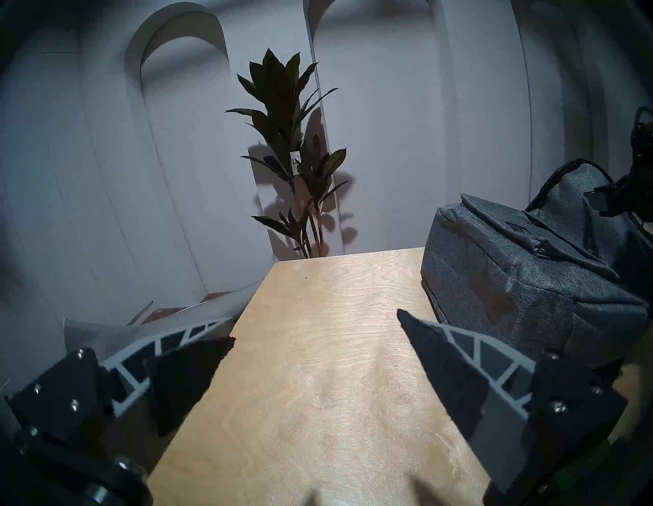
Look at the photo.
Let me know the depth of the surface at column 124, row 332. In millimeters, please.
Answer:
about 1554 millimeters
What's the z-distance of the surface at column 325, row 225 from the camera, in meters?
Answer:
about 1.673 meters
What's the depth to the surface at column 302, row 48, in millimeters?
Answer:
about 1264 millimeters
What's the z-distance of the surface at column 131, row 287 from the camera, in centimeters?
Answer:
about 185.5 centimeters
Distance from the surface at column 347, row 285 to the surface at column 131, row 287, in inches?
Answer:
about 82.7 inches
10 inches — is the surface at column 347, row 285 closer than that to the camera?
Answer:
no
